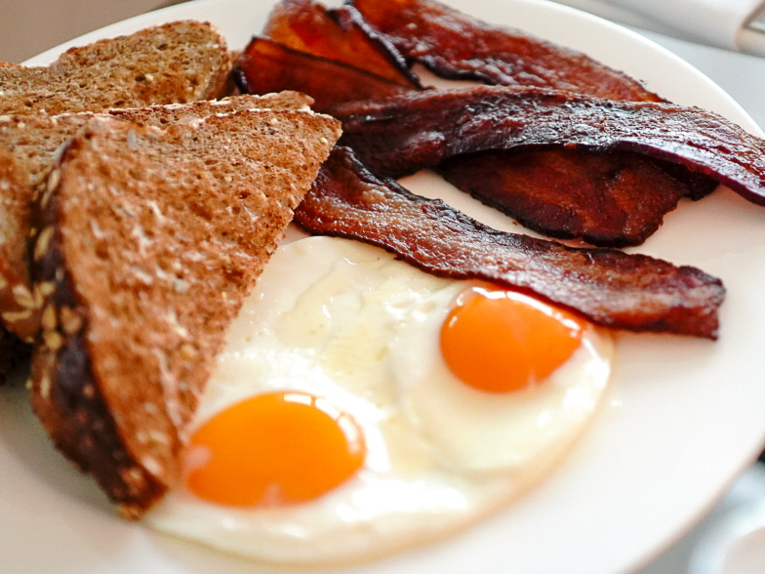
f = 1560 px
Tell me how long the fried egg at (378, 407) is, end to end. -> roughly 13.0 cm
